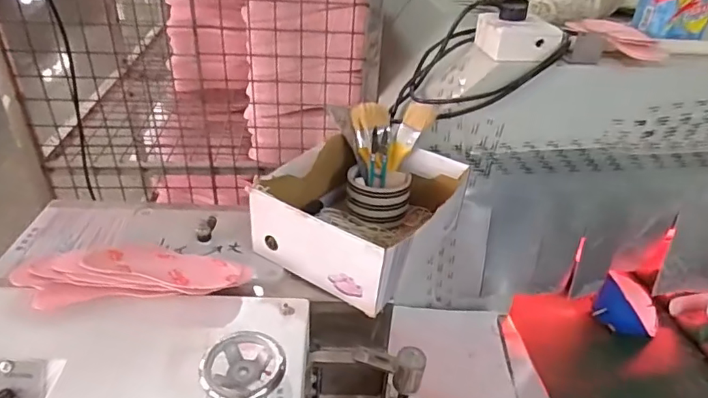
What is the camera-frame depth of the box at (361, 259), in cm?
60.9
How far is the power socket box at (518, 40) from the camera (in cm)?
66.2
